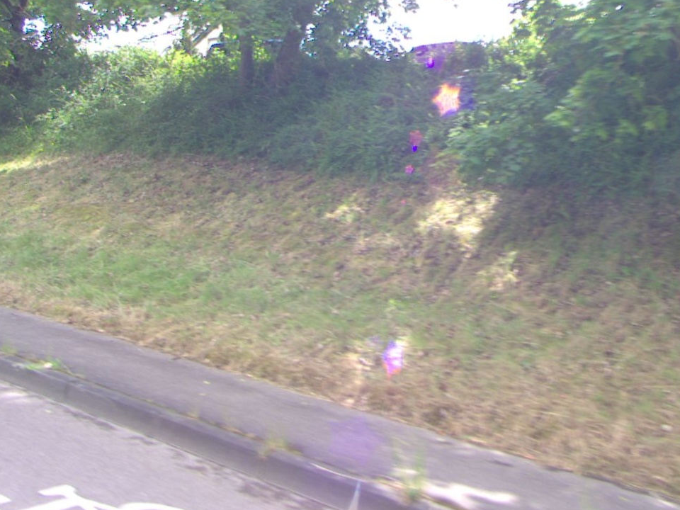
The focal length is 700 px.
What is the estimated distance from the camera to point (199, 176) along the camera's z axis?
42.5ft

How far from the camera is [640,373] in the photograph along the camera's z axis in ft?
18.8

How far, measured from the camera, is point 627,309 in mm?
6944

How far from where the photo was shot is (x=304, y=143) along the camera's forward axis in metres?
12.7

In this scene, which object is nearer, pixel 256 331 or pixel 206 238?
pixel 256 331

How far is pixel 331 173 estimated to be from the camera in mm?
11777

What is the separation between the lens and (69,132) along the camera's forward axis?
1642 centimetres

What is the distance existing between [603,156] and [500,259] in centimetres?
263

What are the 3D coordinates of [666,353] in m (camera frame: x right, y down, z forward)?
(2.88, 0.83, 5.96)

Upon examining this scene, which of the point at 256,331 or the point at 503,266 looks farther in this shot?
the point at 503,266

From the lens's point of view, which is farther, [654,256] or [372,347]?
[654,256]

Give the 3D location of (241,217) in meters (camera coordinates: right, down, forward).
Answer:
(-1.50, -0.55, 10.85)

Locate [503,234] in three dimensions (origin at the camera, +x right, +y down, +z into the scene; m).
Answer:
(2.12, -0.26, 8.88)

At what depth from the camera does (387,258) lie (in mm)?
8745

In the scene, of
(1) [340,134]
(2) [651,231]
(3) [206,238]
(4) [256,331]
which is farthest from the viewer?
(1) [340,134]

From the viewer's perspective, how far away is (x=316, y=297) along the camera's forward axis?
7.94 m

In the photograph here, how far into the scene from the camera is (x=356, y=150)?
39.2ft

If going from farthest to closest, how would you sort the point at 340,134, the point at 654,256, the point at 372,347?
the point at 340,134
the point at 654,256
the point at 372,347

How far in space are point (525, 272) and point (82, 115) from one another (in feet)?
39.0

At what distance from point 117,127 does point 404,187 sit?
7.92 metres

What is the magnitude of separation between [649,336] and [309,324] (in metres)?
3.27

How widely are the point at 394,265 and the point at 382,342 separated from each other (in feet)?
6.48

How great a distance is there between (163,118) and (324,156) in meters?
4.80
